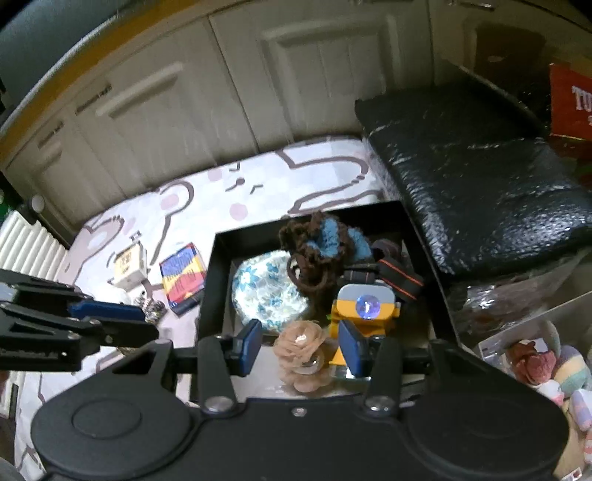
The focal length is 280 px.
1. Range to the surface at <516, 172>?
22.3 cm
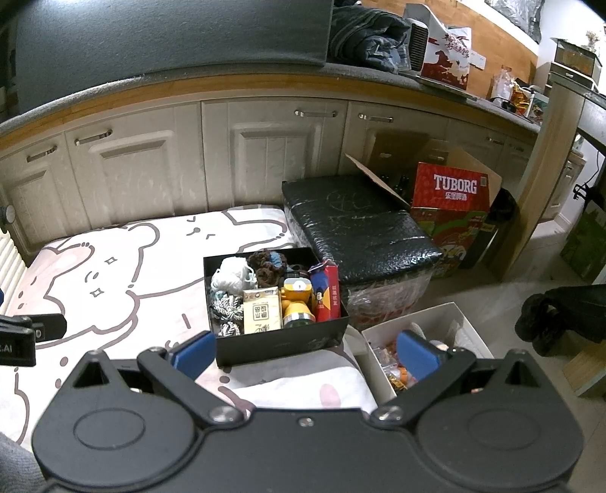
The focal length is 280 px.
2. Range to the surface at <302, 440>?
4.9 cm
